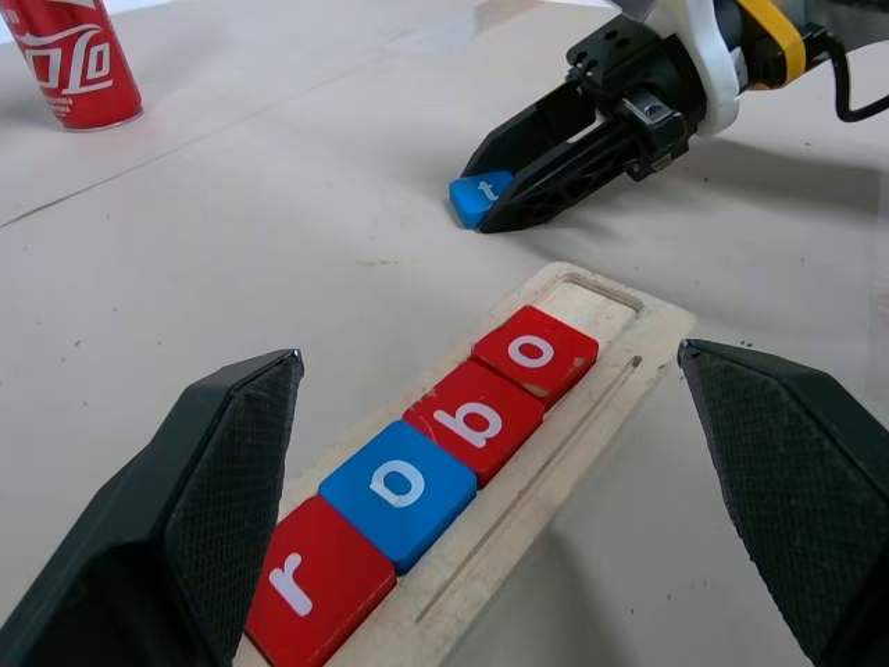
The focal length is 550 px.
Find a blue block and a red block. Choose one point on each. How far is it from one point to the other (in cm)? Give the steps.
Blue block: pixel (399, 489), depth ~ 13.9 cm
Red block: pixel (325, 577), depth ~ 12.3 cm
Offset in the image plane ~ 2.2 cm
Depth offset = 13.9 - 12.3 = 1.6 cm
Straight-line distance = sqrt(offset in the image plane**2 + depth offset**2) = sqrt(2.2**2 + 1.6**2) = 2.7 cm
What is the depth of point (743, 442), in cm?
8.0
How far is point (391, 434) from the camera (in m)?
0.15
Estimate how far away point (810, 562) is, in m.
0.07
